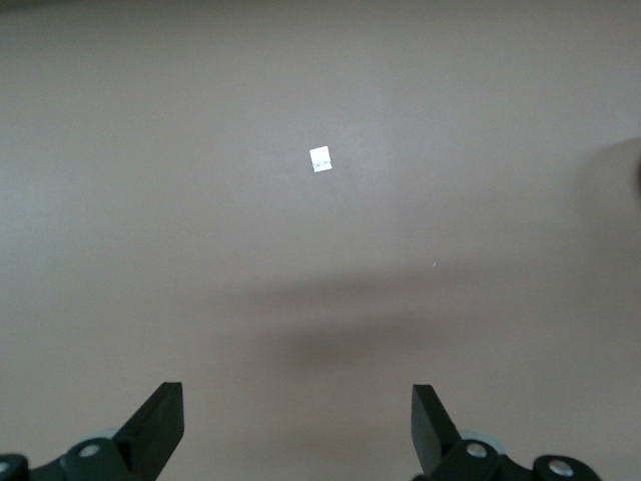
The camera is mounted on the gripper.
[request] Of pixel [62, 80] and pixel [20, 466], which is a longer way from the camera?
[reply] pixel [62, 80]
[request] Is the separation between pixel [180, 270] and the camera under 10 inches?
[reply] No.
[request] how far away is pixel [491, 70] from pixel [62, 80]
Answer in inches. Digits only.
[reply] 22.4
